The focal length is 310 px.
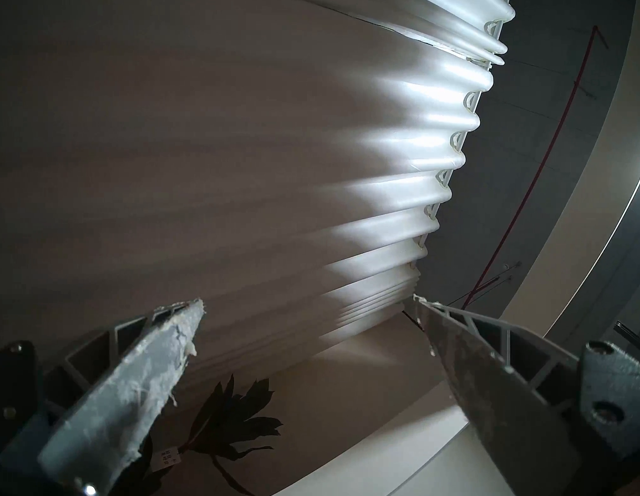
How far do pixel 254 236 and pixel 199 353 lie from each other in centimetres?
59.4

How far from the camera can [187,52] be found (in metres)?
0.69

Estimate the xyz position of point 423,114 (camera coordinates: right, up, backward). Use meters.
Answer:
(0.485, 0.616, -1.361)

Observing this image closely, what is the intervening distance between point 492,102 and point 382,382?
3.22m

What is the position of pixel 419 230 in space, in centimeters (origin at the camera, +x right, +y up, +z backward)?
(62.5, 10.4, -191.6)

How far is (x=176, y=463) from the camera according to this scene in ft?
3.85

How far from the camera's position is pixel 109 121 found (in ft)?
2.18

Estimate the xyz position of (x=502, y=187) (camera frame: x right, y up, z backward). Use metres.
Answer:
(2.142, 0.687, -3.453)

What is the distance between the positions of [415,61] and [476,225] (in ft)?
10.35

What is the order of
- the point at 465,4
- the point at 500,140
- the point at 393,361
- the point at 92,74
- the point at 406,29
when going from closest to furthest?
the point at 92,74 < the point at 406,29 < the point at 465,4 < the point at 393,361 < the point at 500,140

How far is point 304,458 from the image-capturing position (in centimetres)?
149.5

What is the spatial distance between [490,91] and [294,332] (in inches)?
134.36

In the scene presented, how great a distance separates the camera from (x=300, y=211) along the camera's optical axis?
1239 millimetres

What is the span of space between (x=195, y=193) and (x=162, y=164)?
0.13 meters

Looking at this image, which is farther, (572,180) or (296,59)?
(572,180)

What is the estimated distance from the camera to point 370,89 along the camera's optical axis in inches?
44.13

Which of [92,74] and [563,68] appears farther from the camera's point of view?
[563,68]

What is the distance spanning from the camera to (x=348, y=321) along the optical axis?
6.546 feet

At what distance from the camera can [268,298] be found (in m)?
1.39

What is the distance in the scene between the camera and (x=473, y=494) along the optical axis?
5.262ft

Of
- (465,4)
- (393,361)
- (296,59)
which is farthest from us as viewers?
(393,361)

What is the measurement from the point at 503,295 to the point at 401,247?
109.73 inches
